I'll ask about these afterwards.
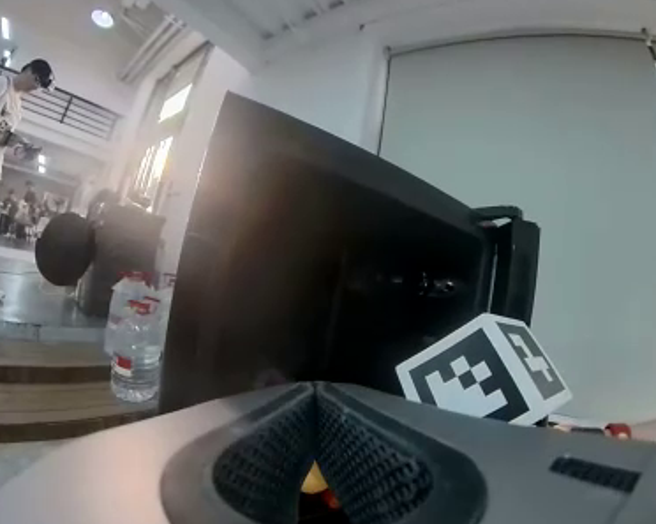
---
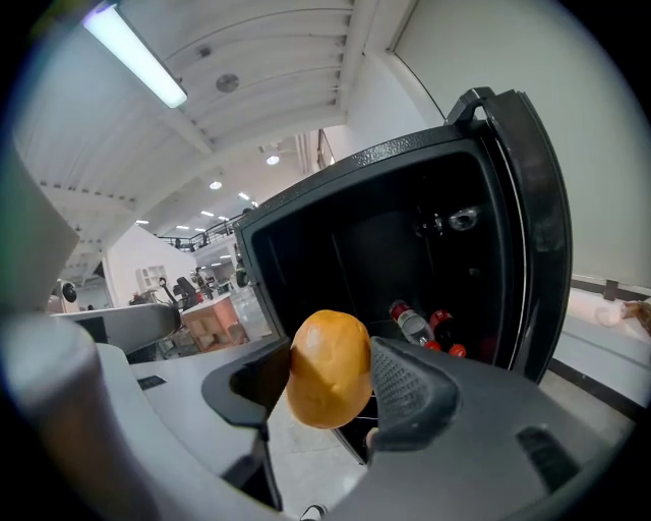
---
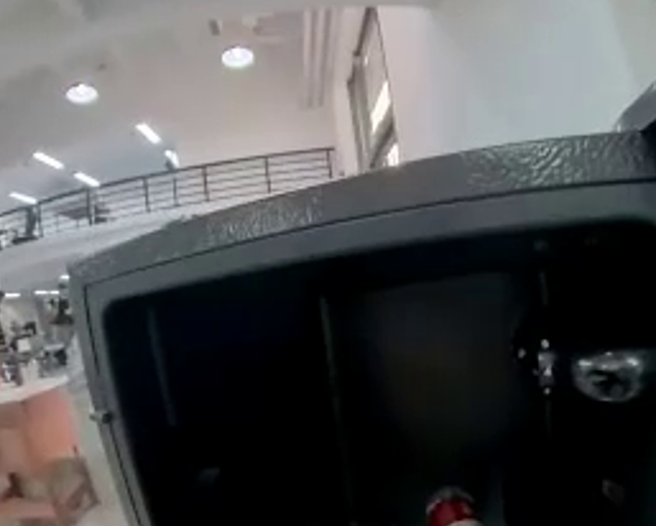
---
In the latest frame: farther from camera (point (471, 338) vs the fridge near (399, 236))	point (471, 338)
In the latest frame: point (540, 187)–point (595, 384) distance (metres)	0.11
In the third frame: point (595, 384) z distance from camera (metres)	0.16
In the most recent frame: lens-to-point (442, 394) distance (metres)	0.46
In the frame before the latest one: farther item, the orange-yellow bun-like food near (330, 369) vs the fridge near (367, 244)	fridge
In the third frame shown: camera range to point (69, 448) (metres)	1.94
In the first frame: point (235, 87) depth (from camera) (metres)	2.39
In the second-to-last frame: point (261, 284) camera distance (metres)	0.25
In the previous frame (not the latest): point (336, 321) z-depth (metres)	0.11
